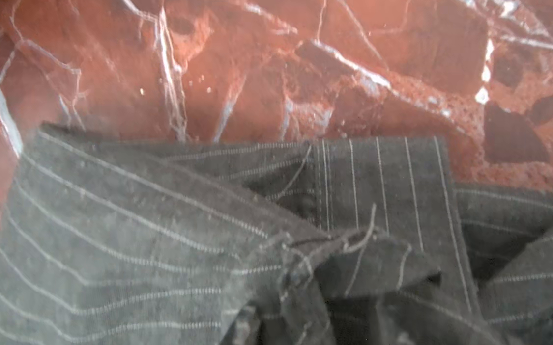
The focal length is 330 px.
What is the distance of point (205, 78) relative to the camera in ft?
0.558

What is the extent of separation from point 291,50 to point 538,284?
0.431 ft

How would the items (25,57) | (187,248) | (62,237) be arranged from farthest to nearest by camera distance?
(25,57), (62,237), (187,248)

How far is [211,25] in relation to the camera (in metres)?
0.169

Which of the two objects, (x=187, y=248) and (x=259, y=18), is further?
(x=259, y=18)

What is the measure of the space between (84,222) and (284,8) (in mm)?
121

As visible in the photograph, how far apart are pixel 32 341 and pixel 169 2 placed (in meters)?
0.150

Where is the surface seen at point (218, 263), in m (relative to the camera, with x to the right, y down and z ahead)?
(-0.016, 0.023, 0.100)

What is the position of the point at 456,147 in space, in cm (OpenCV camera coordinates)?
(8.1, -1.0, 14.1)

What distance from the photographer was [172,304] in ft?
0.355

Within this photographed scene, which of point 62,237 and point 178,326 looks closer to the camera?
point 178,326

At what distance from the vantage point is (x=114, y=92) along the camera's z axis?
0.183m

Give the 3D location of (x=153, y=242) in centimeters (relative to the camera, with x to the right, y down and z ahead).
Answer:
(-3.8, 2.0, 11.2)

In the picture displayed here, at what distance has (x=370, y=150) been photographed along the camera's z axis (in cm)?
13.0

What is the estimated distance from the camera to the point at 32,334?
0.141 meters

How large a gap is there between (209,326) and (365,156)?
0.077 metres

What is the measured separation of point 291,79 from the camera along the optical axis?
15.9 cm

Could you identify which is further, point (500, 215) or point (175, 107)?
point (175, 107)

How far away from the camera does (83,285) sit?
12.6cm

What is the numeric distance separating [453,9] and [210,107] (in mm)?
126

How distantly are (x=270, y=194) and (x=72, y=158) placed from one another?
75mm

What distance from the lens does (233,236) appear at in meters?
0.099

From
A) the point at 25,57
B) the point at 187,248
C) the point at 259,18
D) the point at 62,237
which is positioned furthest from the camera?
the point at 25,57
